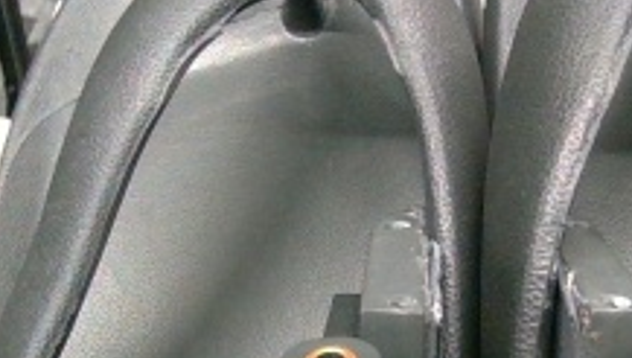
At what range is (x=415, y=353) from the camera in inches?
3.13

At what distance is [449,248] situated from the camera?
3.79 inches

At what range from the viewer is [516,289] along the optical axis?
8.7 centimetres

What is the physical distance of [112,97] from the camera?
12.4 cm

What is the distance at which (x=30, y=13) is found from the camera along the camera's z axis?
169.8 centimetres

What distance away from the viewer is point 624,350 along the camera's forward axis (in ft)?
0.238

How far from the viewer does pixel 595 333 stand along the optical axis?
73 mm
